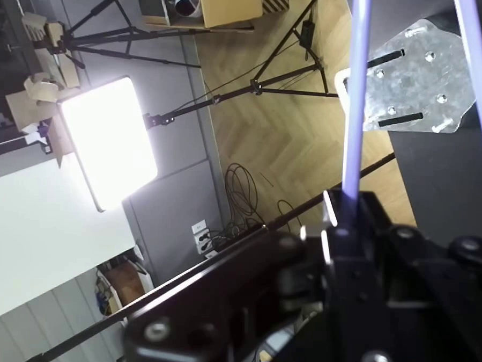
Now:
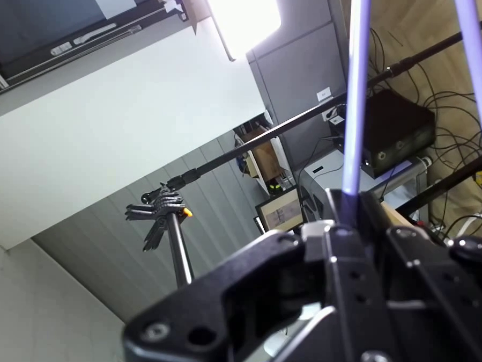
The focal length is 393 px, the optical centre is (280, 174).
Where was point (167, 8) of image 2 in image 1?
[28, 139]
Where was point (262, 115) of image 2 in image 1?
[132, 250]
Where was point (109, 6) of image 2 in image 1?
out of view
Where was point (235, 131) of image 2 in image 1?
[98, 268]
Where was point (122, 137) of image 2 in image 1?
out of view
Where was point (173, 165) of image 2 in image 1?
[14, 314]
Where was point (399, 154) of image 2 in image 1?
hidden
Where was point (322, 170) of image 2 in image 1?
hidden
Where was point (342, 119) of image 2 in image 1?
[218, 253]
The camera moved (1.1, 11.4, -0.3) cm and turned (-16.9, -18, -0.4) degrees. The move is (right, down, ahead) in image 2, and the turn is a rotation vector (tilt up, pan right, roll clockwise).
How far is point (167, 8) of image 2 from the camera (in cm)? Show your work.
Same point in image 1: (28, 139)
Lens distortion: small
With the camera's turn undone = (28, 139) rotated by (16.9, 18, 0.4) degrees = (168, 27)
Shift in y = 27 − 8 = 19 px
Pixels from centre = 27 − 174 = -147 px
Depth = (focal length × move down − pixels from centre × move ahead) ÷ shift = (393 × 11.4 − (-147) × (-0.3)) ÷ 19 = (4480.2 − 44.1) ÷ 19 = 4436.1 ÷ 19 = 233.5 cm
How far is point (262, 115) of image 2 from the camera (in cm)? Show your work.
Same point in image 1: (132, 250)
Lens distortion: small
With the camera's turn undone = (132, 250) rotated by (16.9, 18, 0.4) degrees = (264, 130)
Shift in y = 130 − 115 = 15 px
Pixels from centre = 130 − 174 = -44 px
Depth = (focal length × move down − pixels from centre × move ahead) ÷ shift = (393 × 11.4 − (-44) × (-0.3)) ÷ 15 = (4480.2 − 13.2) ÷ 15 = 4467 ÷ 15 = 297.8 cm
